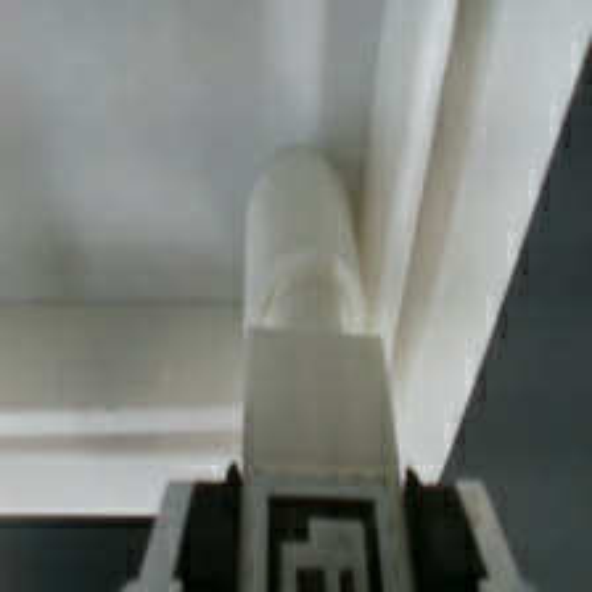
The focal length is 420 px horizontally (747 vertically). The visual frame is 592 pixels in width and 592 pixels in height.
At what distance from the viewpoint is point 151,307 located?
144 millimetres

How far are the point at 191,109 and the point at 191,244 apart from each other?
2.8 centimetres

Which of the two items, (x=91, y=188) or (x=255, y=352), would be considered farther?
(x=91, y=188)

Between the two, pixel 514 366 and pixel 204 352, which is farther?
pixel 514 366

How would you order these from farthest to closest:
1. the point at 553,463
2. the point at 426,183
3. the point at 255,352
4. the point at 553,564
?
the point at 553,564, the point at 553,463, the point at 426,183, the point at 255,352

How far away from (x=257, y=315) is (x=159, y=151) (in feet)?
0.15

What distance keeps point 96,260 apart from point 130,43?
46 millimetres

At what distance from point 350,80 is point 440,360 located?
2.15 inches

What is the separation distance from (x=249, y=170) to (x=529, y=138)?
0.07 meters

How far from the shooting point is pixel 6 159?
12.0cm

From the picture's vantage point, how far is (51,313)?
0.458 ft

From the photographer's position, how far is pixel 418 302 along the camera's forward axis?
11.9cm

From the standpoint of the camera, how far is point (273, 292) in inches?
4.02

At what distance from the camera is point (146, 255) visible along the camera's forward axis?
137 millimetres

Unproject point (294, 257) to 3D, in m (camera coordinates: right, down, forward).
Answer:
(-0.001, -0.005, 0.103)

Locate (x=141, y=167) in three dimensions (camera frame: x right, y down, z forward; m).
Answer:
(-0.047, -0.021, 0.125)

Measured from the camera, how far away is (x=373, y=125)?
12.2cm

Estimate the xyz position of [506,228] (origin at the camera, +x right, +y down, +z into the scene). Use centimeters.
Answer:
(5.3, -0.9, 10.9)

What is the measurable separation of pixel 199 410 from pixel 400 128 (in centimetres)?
7.7

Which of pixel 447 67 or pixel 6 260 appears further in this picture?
pixel 6 260

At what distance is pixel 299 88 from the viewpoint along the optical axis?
11.8cm

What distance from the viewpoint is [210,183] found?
5.06 inches

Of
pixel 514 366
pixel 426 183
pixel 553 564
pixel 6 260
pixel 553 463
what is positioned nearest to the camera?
pixel 426 183
